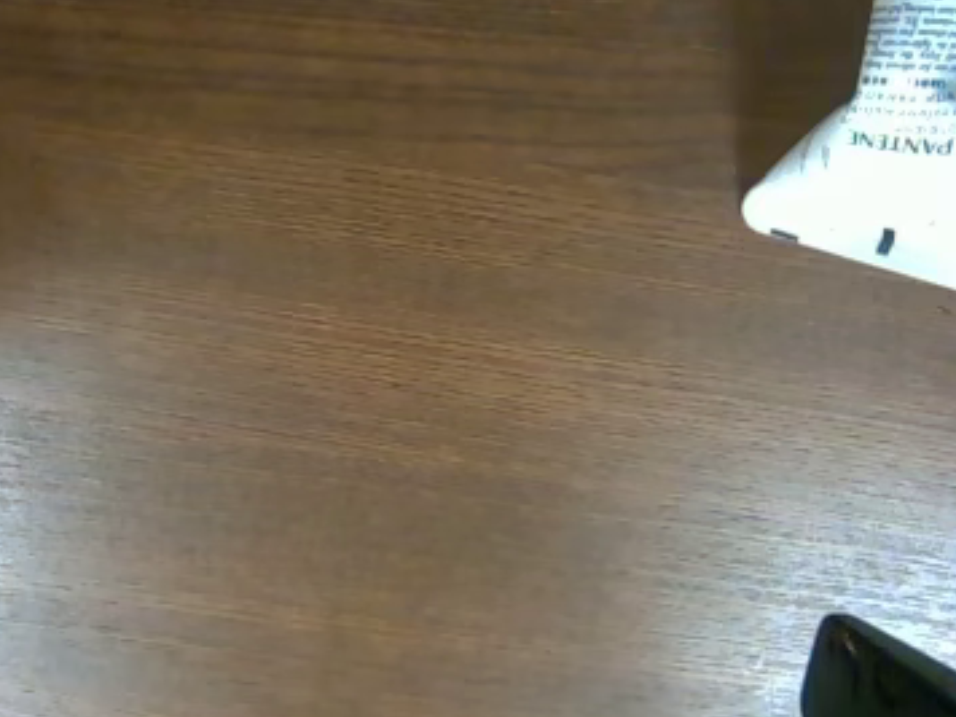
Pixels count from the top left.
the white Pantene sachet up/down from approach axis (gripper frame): Up 1.9 centimeters
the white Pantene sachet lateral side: Right
